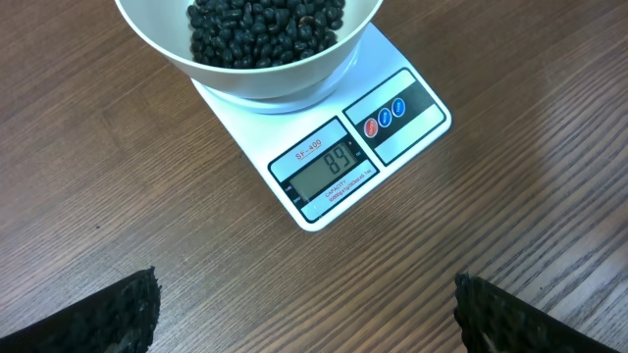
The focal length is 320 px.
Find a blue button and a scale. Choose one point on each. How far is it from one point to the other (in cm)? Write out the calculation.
Blue button: at (397, 104), depth ≈ 25.4 cm
Scale: at (328, 137), depth ≈ 24.5 cm
Gap across the image ≈ 6.3 cm
Depth gap = 25.4 - 24.5 = 0.9 cm
Distance = √(gap across the image² + depth gap²) = √(6.3² + 0.9²) = 6.4 cm
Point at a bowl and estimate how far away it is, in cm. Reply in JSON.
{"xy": [158, 20], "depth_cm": 21.3}
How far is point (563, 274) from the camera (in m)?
0.25
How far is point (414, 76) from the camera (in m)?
0.26
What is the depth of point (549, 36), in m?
0.30
